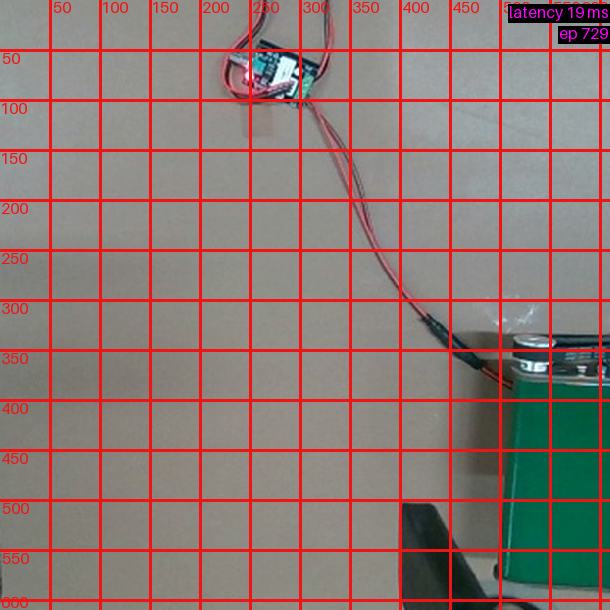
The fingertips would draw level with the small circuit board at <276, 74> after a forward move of 0.35 metres.
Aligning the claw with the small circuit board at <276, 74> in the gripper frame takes 0.03 metres right and 0.17 metres up.
